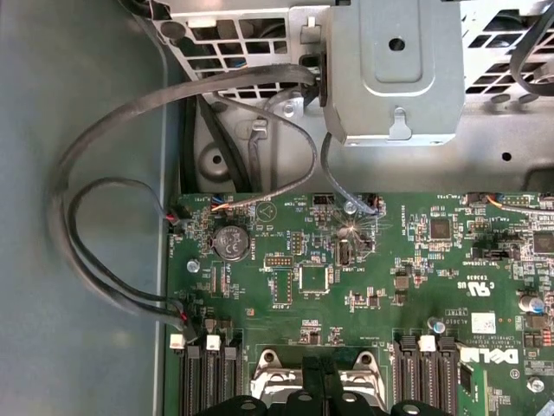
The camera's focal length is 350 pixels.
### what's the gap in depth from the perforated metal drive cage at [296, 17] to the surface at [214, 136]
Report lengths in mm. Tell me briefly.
86mm.

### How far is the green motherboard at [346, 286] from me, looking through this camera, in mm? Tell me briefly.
About 201mm.

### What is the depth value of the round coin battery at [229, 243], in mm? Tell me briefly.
Depth: 202mm.

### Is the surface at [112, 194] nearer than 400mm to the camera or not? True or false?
True.

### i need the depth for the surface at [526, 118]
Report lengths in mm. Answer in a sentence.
The camera is 217mm from the surface at [526, 118].

